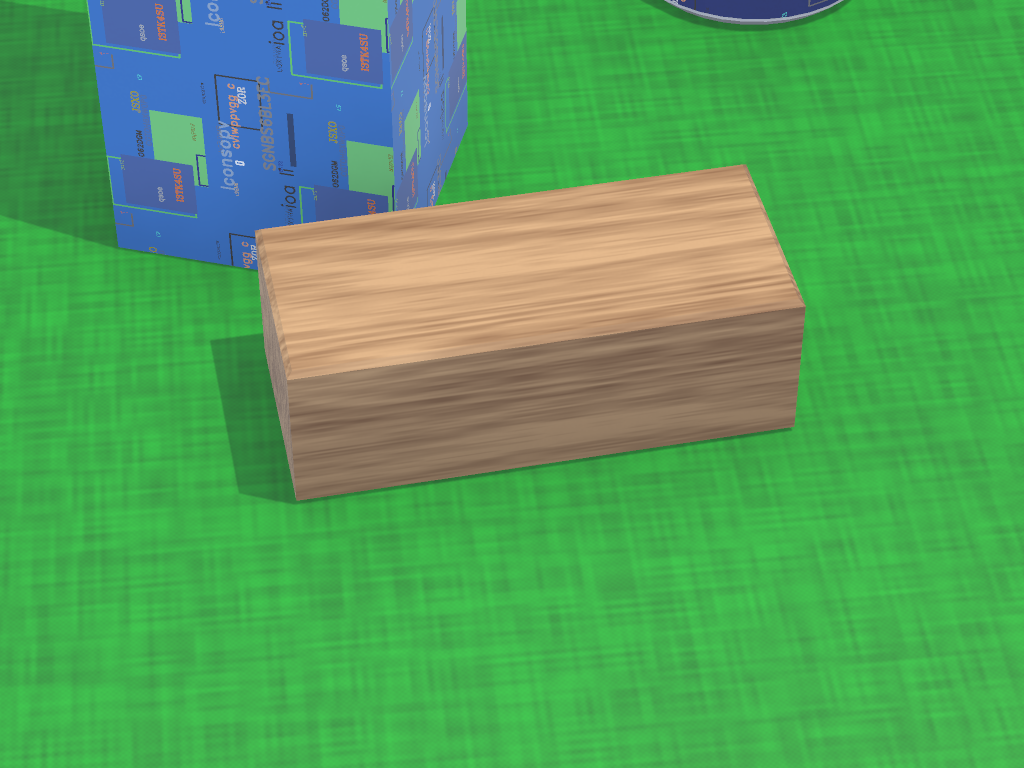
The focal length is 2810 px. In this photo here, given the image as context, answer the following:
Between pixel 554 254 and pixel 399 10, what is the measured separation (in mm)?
69

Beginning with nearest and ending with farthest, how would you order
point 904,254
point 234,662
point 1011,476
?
1. point 234,662
2. point 1011,476
3. point 904,254

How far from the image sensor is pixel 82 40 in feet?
2.624

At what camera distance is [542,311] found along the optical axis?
654 mm

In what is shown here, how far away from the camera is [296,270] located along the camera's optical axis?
66.4cm

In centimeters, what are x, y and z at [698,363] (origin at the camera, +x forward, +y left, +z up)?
(66.3, -4.4, 0.5)

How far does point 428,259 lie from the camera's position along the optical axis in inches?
26.26

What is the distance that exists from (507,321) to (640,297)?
3.2 cm

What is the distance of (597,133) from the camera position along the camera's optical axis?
0.769m

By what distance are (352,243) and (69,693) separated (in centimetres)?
12.7

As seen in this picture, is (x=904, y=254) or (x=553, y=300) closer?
(x=553, y=300)

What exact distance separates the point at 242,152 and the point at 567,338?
0.106 metres

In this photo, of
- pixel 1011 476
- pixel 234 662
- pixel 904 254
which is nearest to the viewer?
pixel 234 662

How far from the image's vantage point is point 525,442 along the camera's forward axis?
2.195 feet

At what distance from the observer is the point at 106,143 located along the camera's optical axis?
2.329 feet

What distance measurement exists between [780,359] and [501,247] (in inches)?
2.81

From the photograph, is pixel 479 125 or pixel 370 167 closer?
pixel 370 167

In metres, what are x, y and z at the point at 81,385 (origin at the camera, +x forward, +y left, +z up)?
(0.697, 0.107, 0.000)

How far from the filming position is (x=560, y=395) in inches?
26.01

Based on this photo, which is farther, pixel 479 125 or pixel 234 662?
pixel 479 125

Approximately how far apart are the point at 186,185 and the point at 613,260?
0.118m

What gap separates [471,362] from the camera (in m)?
0.647

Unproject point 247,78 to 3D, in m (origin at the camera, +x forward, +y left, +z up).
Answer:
(0.684, 0.064, 0.074)
